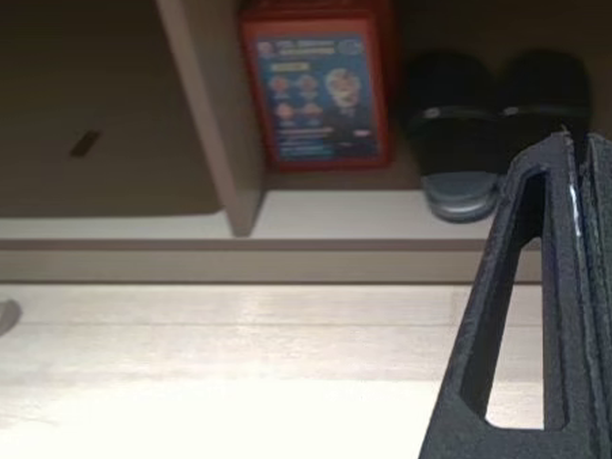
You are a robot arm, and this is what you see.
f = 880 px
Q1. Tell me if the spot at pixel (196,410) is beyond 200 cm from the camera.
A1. no

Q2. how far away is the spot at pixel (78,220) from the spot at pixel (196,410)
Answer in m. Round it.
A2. roughly 0.26 m

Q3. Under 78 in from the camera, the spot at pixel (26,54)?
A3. yes

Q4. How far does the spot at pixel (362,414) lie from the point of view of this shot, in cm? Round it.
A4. roughly 87 cm

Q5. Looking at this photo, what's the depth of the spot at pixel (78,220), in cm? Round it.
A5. roughly 102 cm

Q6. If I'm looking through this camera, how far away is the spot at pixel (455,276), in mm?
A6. roughly 942 mm

